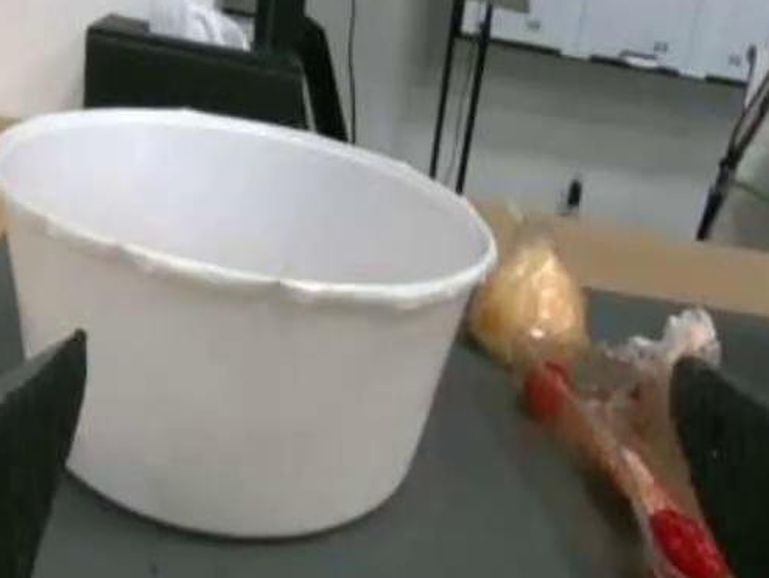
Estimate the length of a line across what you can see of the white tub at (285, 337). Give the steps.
True size ≈ 17.7 cm
Opposite edges: (16, 285), (440, 368)
Size in pixels = √((440 − 16)² + (368 − 285)²) = 432 px
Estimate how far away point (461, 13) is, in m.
2.732
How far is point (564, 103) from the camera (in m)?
3.150
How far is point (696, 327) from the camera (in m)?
0.526
